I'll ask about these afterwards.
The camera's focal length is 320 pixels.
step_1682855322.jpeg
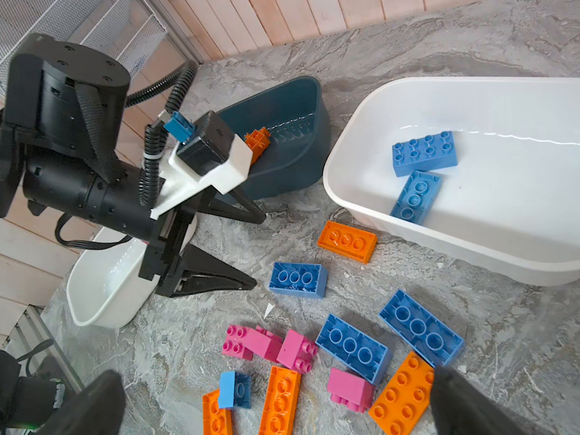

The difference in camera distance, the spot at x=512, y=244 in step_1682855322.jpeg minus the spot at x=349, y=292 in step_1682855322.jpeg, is -5.7 centimeters.
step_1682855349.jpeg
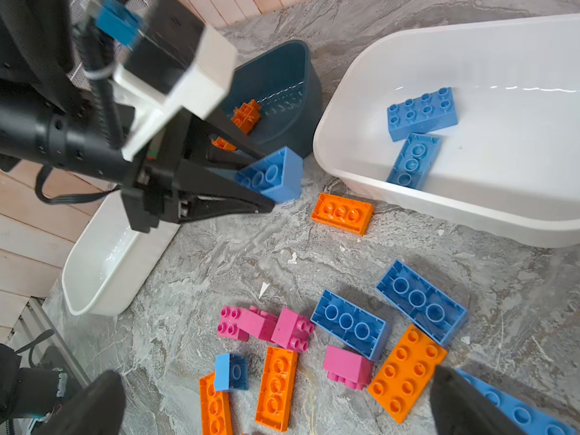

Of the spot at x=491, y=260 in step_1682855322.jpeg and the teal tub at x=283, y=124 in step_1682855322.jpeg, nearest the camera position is the spot at x=491, y=260 in step_1682855322.jpeg.
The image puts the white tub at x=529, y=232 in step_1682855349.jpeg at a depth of 22.4 centimeters.
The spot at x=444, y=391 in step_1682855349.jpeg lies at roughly 9.3 centimeters from the camera.
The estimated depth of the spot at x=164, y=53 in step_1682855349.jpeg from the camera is 13.3 centimeters.
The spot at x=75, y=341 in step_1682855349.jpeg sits 54.2 centimeters from the camera.
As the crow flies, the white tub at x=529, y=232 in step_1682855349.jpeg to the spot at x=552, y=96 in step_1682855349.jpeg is 14.3 centimeters.
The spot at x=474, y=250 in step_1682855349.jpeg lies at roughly 27.8 centimeters from the camera.
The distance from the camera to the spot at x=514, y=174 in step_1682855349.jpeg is 28.2 centimeters.
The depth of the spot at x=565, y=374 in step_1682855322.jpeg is 24.4 centimeters.
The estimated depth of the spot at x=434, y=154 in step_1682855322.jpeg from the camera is 35.1 centimeters.
